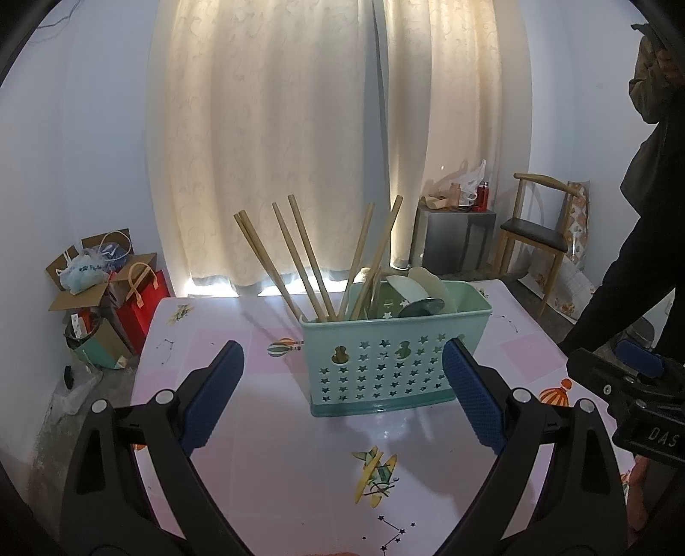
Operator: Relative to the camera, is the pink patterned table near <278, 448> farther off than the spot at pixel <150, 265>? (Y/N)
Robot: N
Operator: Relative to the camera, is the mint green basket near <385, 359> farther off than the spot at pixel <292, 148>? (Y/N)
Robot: N
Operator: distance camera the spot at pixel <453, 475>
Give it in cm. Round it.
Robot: 20cm from the camera.
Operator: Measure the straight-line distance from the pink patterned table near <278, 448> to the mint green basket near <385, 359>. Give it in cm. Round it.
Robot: Looks like 16cm.
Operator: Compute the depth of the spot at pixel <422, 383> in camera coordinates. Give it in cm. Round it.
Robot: It's roughly 27cm from the lens.
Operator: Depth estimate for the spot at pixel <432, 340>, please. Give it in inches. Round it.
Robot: 10in, roughly.
